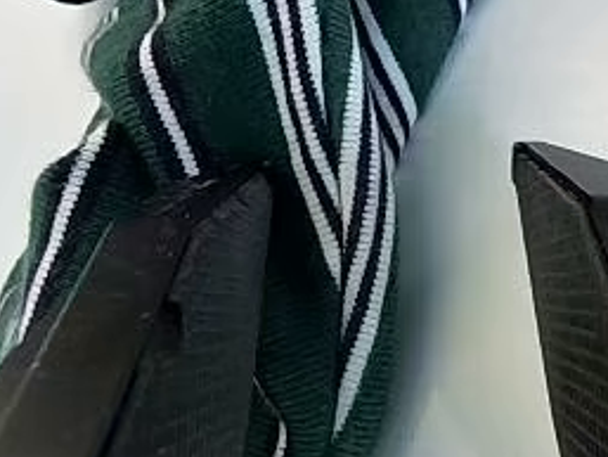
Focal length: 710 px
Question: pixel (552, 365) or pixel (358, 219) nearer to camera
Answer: Pixel (552, 365)

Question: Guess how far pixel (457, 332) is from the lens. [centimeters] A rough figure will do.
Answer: About 12 centimetres

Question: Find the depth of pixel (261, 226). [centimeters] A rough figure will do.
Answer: About 10 centimetres

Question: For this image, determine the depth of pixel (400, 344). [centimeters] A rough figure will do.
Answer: About 13 centimetres

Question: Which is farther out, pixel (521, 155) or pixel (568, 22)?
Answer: Pixel (568, 22)

